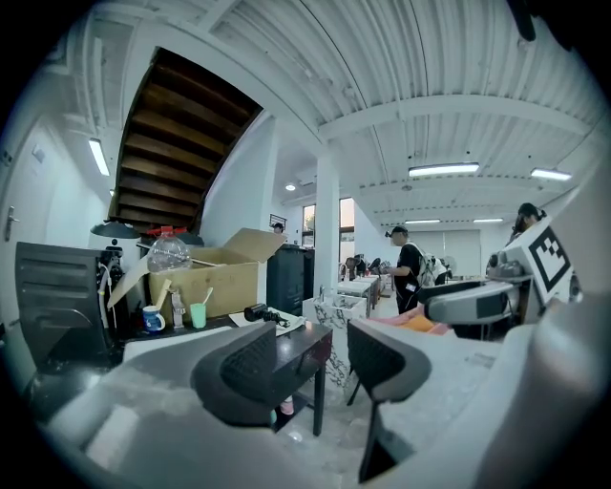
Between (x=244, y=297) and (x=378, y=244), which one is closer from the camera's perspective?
(x=244, y=297)

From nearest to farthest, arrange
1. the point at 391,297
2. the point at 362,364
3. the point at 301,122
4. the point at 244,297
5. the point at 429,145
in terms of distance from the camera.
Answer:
the point at 362,364 < the point at 244,297 < the point at 301,122 < the point at 429,145 < the point at 391,297

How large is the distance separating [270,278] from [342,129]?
6.134 feet

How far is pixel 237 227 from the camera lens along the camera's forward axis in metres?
1.329

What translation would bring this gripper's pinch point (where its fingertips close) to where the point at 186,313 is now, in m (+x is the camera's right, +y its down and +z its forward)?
(-0.557, 0.237, 0.388)

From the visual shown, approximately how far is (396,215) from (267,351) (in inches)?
195.31

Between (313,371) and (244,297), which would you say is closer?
(313,371)

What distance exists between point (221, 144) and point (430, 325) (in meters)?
2.723

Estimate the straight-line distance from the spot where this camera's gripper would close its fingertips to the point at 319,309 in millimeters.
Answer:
1085

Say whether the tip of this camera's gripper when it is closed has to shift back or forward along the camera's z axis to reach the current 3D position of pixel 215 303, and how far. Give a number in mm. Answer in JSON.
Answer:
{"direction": "forward", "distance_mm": 506}

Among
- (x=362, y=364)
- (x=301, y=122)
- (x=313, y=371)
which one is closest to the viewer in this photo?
(x=362, y=364)

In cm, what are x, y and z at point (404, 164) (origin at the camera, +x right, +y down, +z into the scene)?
(168.1, -149.4, 207.2)

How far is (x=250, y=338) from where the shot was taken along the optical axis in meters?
0.069

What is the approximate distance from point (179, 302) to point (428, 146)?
121.52 inches

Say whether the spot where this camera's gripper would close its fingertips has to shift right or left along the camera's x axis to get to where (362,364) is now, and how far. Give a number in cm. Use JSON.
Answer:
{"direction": "right", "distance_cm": 2.4}

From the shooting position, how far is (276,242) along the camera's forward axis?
3.068 feet

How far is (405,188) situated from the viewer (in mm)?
2268

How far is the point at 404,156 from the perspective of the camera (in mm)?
1846

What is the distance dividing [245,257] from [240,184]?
97.6 centimetres

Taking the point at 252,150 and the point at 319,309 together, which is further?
the point at 252,150

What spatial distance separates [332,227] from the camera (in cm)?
169.3

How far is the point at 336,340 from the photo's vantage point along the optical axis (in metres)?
0.998

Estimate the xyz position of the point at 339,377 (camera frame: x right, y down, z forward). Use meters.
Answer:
(0.247, 1.063, 0.940)

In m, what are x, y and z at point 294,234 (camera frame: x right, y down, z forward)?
(-0.548, -0.532, 5.280)

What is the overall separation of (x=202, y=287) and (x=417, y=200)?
454.0 cm

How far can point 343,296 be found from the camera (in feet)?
4.707

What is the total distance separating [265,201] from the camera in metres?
1.161
